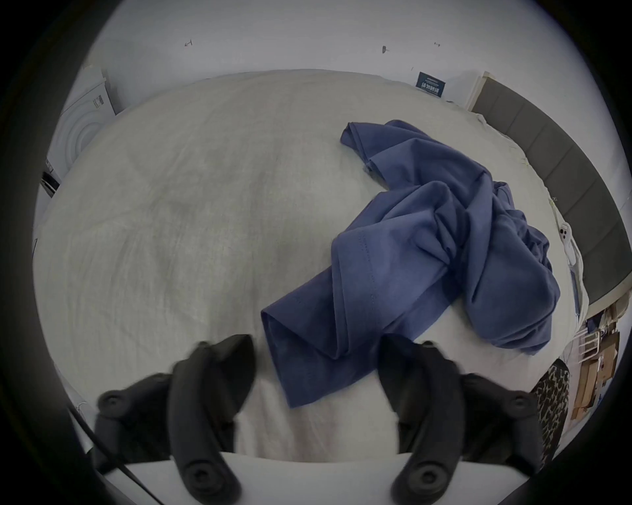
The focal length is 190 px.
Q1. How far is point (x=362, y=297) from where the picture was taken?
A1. Approximately 10.3 cm.

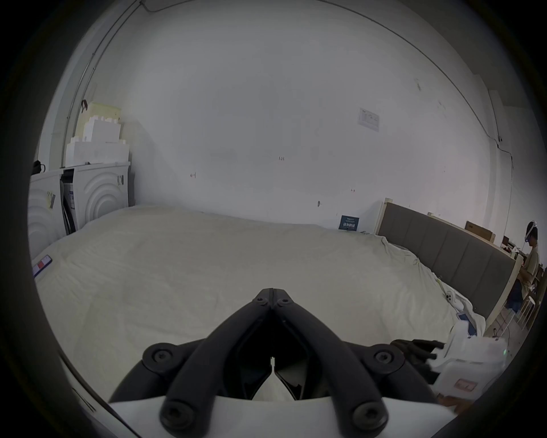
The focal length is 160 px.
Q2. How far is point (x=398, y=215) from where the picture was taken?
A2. Approximately 97.9 cm.

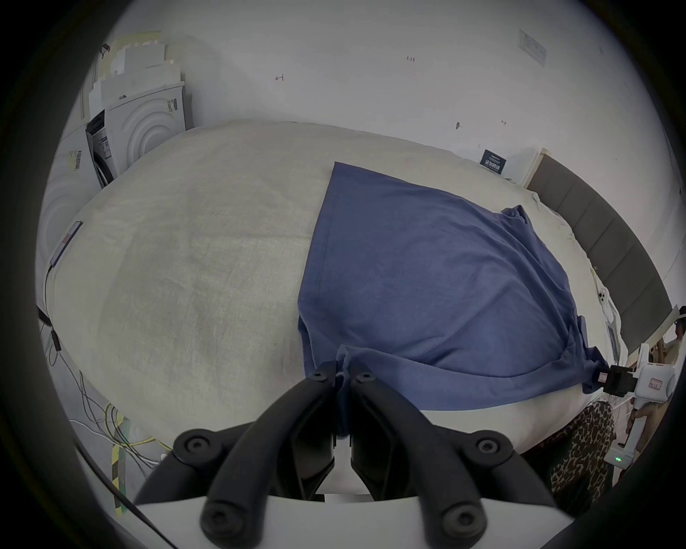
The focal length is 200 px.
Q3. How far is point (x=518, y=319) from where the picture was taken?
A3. Approximately 22.4 cm.

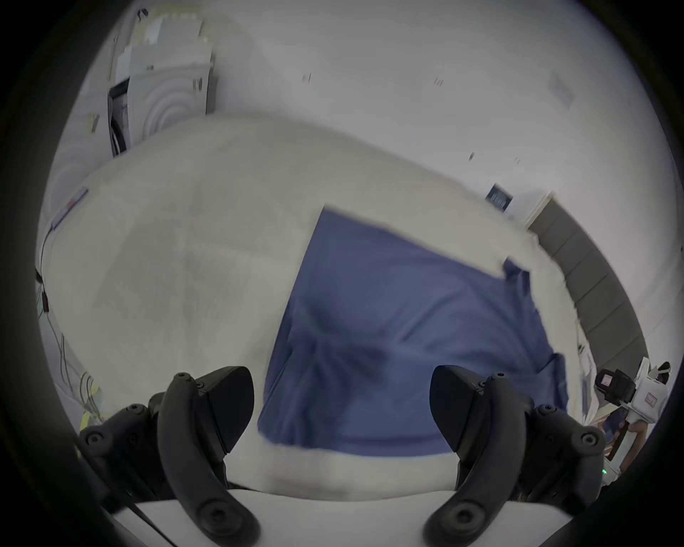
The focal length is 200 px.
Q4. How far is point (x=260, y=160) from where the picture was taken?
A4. Approximately 43.1 cm.

